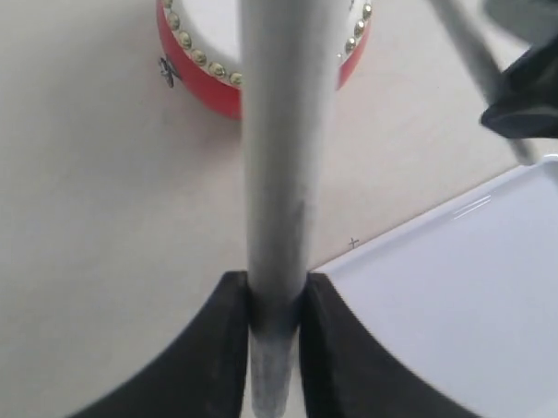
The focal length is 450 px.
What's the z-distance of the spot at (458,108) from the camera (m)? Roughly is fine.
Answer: 0.37m
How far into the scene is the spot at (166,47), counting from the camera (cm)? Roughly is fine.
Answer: 27cm
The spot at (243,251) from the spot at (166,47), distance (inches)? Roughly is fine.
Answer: 6in
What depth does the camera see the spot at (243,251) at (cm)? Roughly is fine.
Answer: 35cm
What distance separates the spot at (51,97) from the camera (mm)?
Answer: 341mm
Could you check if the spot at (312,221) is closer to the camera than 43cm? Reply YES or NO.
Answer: YES
